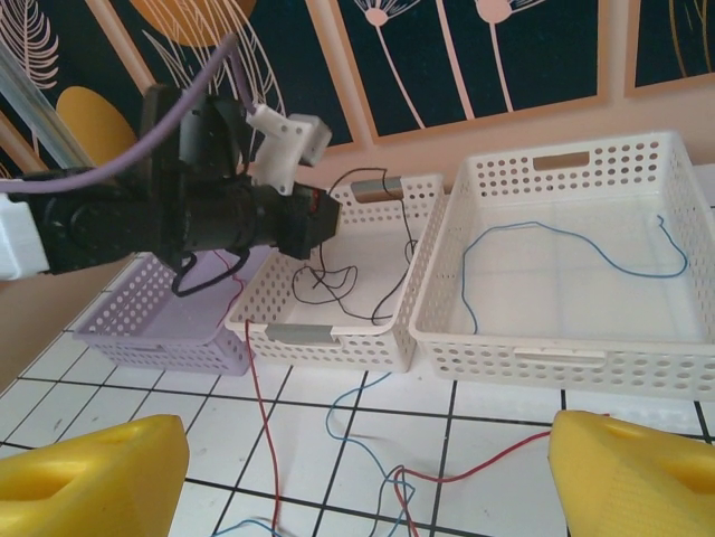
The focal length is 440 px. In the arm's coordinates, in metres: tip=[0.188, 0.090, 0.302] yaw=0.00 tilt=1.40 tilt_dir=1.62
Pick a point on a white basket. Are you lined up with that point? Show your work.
White basket: at (572, 323)
Spot straight below the gripper: below the image
Offset right in the image: about 0.136 m
Offset up in the image: about 0.277 m
Image right, in the arm's axes = (cos(yaw), sin(yaw)) = (cos(0.00), sin(0.00)) = (1.000, 0.000)
Image up, in the arm's axes = (-sin(yaw), cos(yaw)) = (0.000, 1.000)
Move = offset right * image right + offset up * image up = 0.136 * (1.000, 0.000) + 0.277 * (0.000, 1.000) = (0.136, 0.277) m
New position = tip + move = (0.188, 0.090) + (0.136, 0.277) = (0.324, 0.367) m
Distance to move = sqrt(0.136^2 + 0.277^2) = 0.309 m
Lined up (within 0.02 m)? 0.309 >= 0.02, so no
